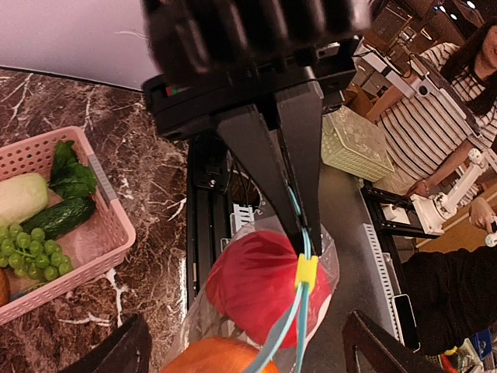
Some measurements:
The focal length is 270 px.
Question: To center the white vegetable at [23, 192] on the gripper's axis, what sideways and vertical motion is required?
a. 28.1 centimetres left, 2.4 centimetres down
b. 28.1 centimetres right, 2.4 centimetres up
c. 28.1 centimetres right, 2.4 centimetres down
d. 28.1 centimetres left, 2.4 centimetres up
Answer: a.

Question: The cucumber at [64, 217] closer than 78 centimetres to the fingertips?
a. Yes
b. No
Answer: a.

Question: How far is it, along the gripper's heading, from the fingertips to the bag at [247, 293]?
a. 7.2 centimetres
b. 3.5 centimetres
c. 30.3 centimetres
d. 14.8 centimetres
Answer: b.

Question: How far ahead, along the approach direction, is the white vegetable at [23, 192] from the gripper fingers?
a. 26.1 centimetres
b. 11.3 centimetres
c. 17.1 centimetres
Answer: c.

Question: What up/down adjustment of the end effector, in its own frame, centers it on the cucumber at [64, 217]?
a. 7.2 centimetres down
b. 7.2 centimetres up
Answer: a.

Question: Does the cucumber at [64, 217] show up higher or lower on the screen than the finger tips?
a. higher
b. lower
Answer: a.

